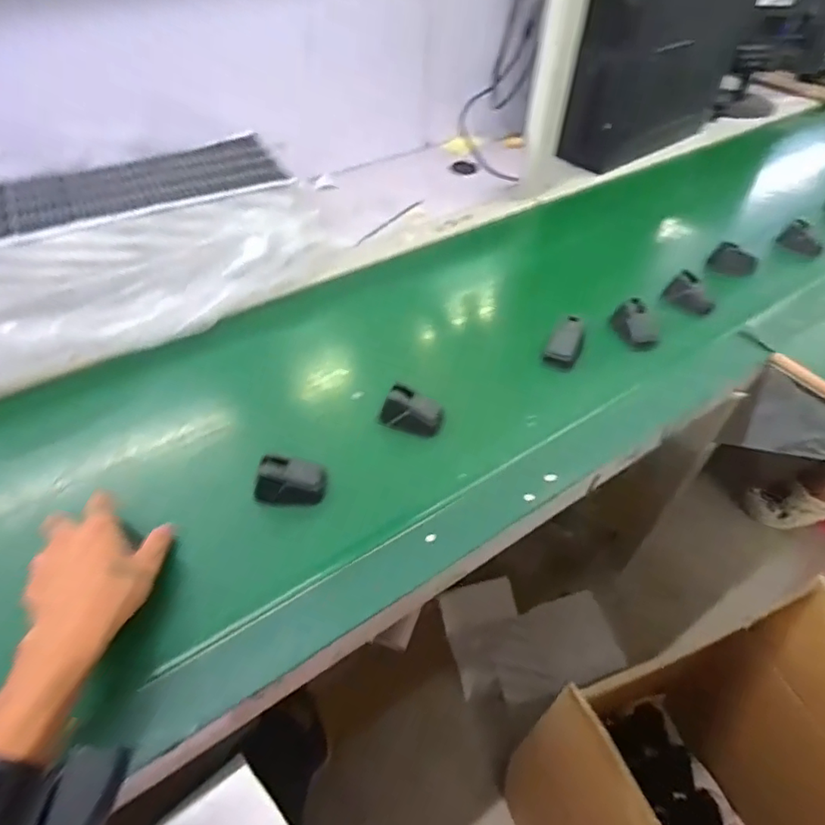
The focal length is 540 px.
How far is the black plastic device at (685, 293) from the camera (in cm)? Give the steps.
Edges: (670, 281), (711, 312)
Physical span ≈ 7.3 cm
Span in pixels = √((711 − 670)² + (312 − 281)²) = 51 px
Distance from the camera = focal length × physical span / span in pixels = 540 × 7.3 / 51 = 77.3 cm
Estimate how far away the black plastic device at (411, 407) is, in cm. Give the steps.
Edges: (384, 400), (440, 428)
Physical span ≈ 6.9 cm
Span in pixels = √((440 − 384)² + (428 − 400)²) = 63 px
Distance from the camera = focal length × physical span / span in pixels = 540 × 6.9 / 63 = 59.1 cm
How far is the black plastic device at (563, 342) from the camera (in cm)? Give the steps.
Edges: (578, 317), (555, 367)
Physical span ≈ 7.0 cm
Span in pixels = √((578 − 555)² + (367 − 317)²) = 55 px
Distance from the camera = focal length × physical span / span in pixels = 540 × 7.0 / 55 = 68.7 cm
